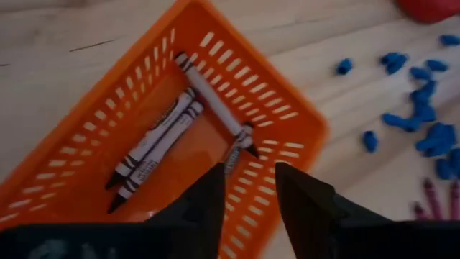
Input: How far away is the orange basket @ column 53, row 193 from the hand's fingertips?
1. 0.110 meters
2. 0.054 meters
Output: 1. 0.110 meters
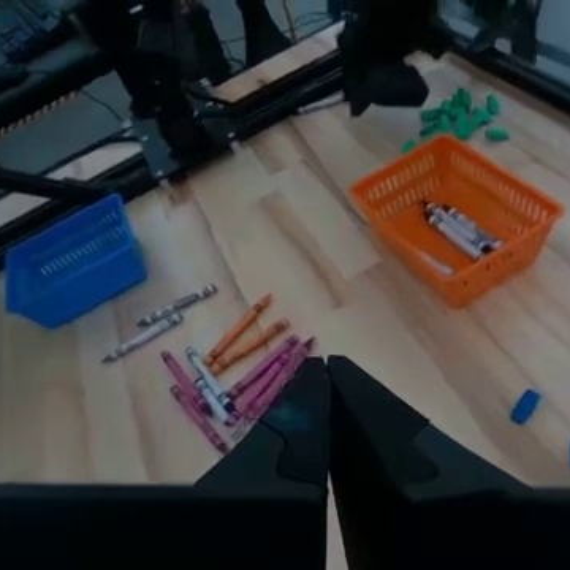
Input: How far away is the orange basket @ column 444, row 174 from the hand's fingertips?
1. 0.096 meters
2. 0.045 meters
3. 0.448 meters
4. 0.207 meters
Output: 3. 0.448 meters
